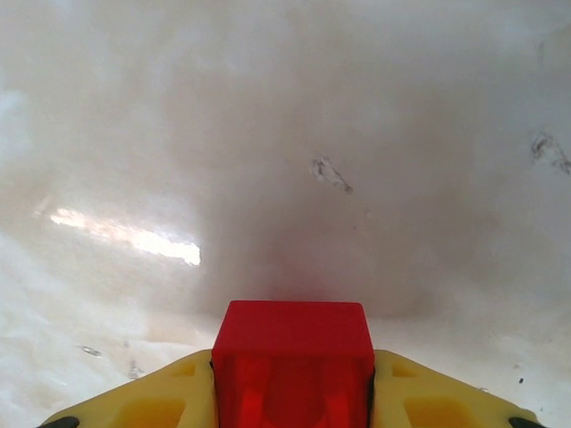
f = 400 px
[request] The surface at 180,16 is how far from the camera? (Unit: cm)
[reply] approx. 8.8 centimeters
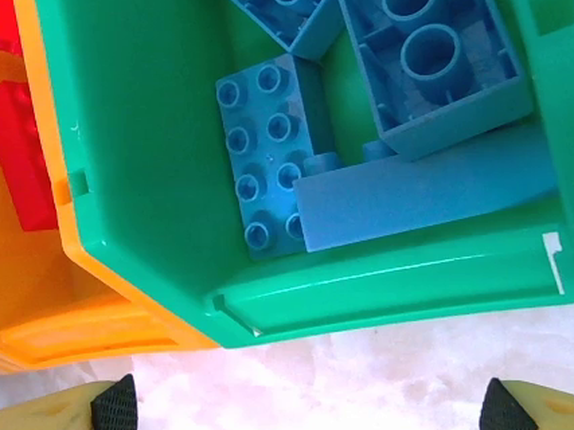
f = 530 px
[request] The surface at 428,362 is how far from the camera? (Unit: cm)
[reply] approx. 17.6 centimeters
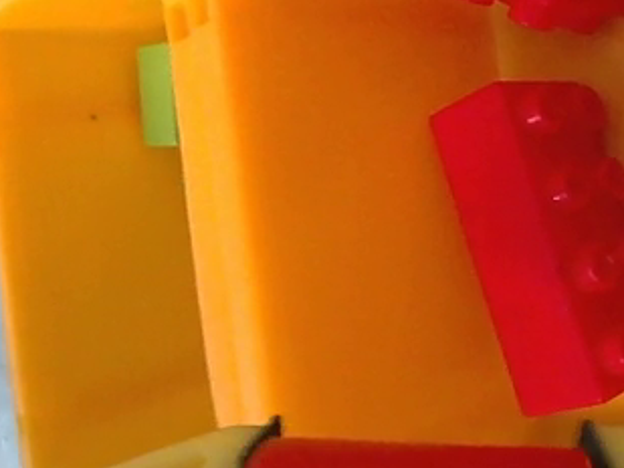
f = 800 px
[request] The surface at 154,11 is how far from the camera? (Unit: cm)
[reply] approx. 23.2 centimeters
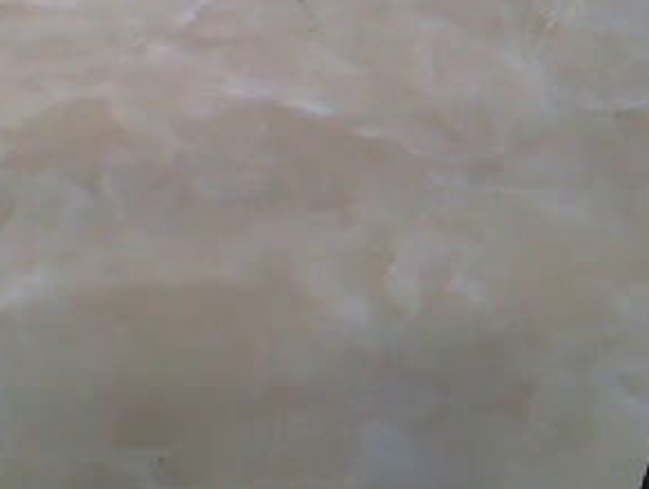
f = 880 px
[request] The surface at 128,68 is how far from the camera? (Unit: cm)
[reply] approx. 26.2 centimeters
